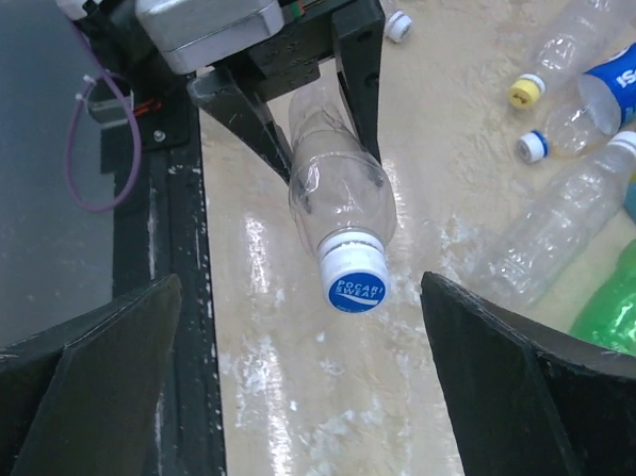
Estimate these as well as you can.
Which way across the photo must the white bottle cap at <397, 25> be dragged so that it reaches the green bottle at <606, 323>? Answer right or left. Right.
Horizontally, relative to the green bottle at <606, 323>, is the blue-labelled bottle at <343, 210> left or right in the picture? Left.
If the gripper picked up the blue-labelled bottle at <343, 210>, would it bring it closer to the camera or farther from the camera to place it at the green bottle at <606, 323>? Farther.
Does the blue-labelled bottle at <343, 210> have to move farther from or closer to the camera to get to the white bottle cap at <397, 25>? Farther.
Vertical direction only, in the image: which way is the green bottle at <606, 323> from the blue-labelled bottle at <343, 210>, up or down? Down.
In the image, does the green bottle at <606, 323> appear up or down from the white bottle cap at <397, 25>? Down.
